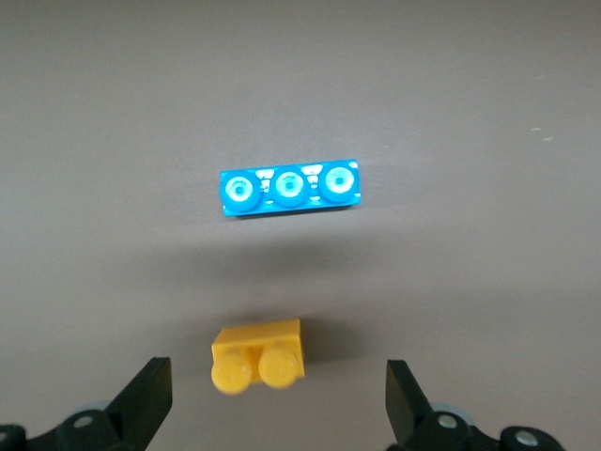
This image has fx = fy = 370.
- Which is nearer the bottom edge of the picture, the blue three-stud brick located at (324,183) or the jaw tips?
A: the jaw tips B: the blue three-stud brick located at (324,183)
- A
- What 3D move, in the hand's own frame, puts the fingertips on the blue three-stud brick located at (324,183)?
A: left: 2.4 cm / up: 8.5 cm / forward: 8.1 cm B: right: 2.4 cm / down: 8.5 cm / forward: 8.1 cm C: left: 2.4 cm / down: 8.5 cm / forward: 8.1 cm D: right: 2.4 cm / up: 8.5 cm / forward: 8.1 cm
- D
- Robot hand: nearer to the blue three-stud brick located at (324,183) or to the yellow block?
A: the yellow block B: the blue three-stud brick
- A
